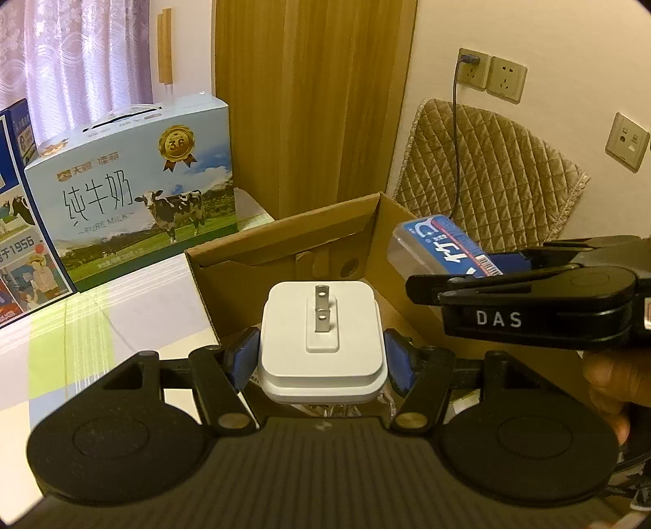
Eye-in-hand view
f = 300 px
The blue label near (437, 234) has a depth from the camera of 19.8 centimeters.
The breadth of the white plug adapter is about 5.5 centimeters.
The image puts the cardboard box near (134, 188) at a depth of 31.4 centimeters.
The z-distance from the camera to the white plug adapter is 12.8 centimeters.
